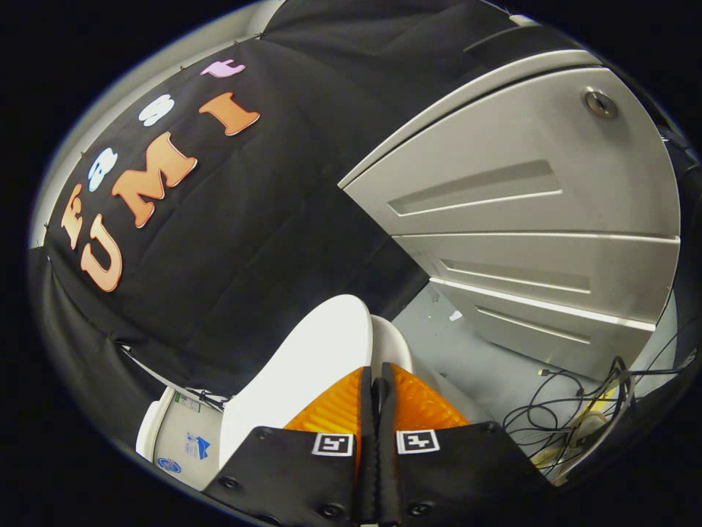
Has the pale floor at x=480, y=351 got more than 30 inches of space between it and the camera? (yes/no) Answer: no
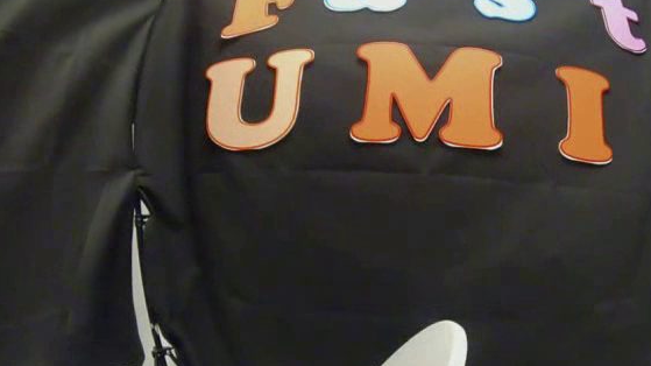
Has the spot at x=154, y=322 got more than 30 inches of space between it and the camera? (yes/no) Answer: yes
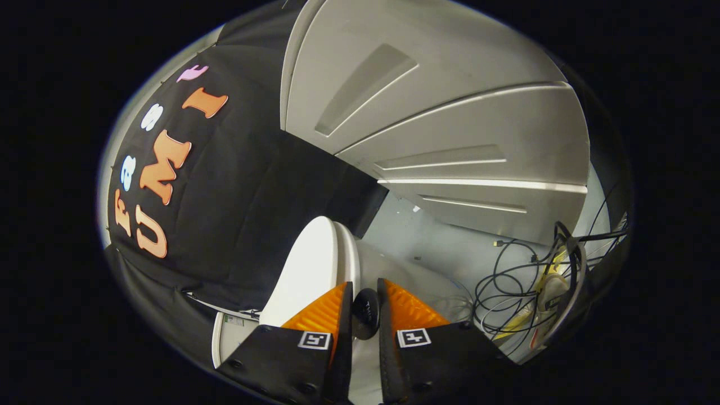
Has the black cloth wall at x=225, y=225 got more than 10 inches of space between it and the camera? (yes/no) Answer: yes
